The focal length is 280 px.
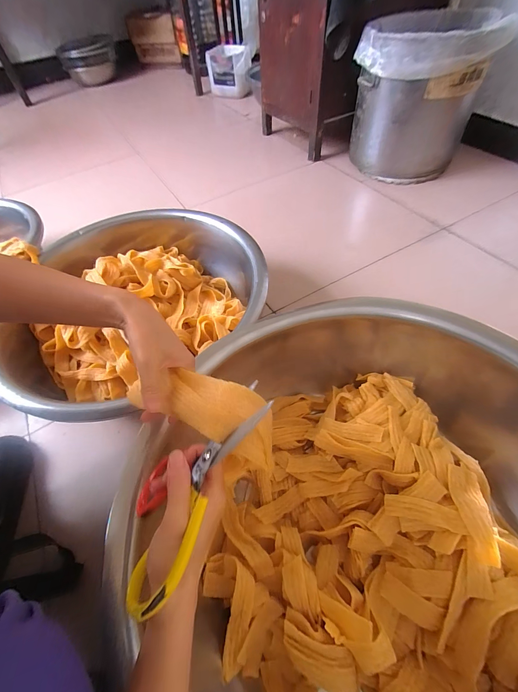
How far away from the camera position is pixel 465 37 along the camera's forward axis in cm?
75.2

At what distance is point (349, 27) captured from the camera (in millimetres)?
849

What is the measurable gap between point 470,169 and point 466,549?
1.226m

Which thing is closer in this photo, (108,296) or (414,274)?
(108,296)

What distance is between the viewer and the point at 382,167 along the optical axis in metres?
1.021

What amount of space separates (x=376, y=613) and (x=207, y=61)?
2.280 m

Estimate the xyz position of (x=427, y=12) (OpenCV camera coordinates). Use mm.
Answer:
(532, -1039, 945)

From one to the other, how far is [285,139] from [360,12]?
58.2 cm

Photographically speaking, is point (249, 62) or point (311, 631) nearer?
point (311, 631)

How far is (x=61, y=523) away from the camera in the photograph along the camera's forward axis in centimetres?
48.0

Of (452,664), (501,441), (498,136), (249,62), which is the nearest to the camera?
(452,664)

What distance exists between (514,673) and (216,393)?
47.2 centimetres

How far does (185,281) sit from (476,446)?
66.8 centimetres

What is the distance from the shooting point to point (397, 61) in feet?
2.675

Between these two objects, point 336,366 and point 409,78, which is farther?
point 409,78

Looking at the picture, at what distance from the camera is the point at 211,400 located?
27.7 centimetres

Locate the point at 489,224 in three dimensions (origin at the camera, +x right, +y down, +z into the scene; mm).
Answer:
(690, -356, 864)

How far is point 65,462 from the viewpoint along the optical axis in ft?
1.805

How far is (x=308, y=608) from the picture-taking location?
34.2 centimetres

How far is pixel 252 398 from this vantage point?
27.6cm

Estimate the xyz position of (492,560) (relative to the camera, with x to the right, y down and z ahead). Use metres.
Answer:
(0.279, 0.258, 0.325)

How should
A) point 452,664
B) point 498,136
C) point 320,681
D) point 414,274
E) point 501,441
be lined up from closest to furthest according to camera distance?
point 320,681 < point 452,664 < point 501,441 < point 414,274 < point 498,136

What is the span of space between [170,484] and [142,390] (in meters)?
0.101
